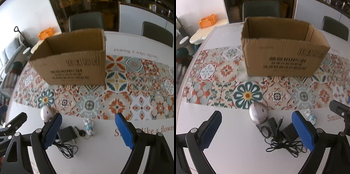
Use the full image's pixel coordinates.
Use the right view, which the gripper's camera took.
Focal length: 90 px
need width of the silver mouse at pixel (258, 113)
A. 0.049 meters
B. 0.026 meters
A.
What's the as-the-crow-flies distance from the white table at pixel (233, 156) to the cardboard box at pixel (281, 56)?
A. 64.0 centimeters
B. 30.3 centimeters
B.
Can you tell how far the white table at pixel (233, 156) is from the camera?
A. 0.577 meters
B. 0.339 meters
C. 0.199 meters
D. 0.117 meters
C.
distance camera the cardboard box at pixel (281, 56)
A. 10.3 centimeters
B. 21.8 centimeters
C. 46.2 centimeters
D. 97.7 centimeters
B.
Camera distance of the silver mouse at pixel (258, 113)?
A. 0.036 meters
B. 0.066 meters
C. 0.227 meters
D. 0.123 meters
C.
